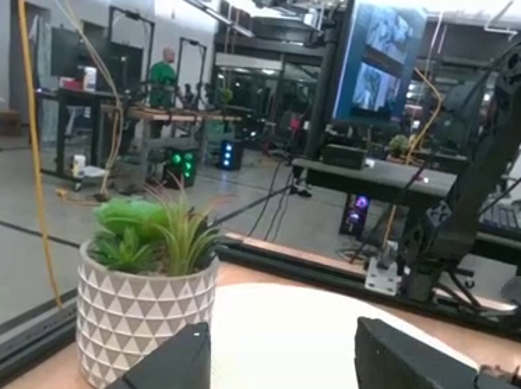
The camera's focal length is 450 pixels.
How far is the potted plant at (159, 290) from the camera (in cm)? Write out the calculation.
Physical size ≈ 12.1 cm
Edge pixels: (78, 290), (214, 290)
Size in pixels = 214 − 78 = 136 px
Distance = focal length × physical size / size in pixels = 450 × 12.1 / 136 = 40.0 cm
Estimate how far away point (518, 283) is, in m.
0.371
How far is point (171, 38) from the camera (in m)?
5.288
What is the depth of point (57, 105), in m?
4.589
